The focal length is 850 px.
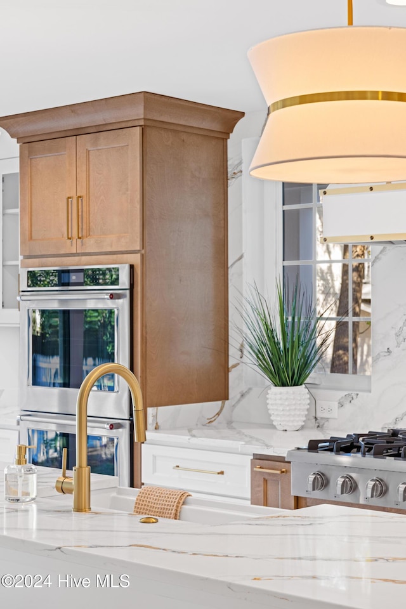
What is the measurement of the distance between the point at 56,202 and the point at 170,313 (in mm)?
833

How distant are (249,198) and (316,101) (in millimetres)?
2974

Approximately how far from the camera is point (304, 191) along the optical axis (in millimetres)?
4289

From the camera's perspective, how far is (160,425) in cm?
401

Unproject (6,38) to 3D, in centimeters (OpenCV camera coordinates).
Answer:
(-73, -98, 313)

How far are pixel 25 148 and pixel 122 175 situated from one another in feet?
2.48

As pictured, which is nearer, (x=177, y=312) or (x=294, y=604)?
(x=294, y=604)

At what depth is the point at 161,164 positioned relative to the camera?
4027 mm

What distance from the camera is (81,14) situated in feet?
9.42

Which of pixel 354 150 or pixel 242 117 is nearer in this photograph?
pixel 354 150

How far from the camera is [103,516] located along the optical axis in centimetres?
182

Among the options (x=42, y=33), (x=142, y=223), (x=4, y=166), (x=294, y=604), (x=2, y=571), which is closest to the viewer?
(x=294, y=604)

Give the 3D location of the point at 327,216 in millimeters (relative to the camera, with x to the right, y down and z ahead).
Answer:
(492, -351, 3367)

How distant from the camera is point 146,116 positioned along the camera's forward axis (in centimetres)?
392

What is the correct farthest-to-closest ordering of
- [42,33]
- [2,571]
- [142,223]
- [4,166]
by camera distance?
[4,166] > [142,223] > [42,33] > [2,571]

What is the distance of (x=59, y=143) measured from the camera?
428 cm

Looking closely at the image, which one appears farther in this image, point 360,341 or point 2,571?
point 360,341

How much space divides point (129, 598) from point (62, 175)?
10.1 ft

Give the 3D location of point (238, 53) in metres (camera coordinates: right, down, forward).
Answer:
(0.14, -0.98, 3.30)

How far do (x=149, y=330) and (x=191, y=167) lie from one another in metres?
0.84

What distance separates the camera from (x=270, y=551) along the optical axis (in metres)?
1.50

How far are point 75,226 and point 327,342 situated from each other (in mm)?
1365

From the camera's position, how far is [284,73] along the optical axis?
1.38m
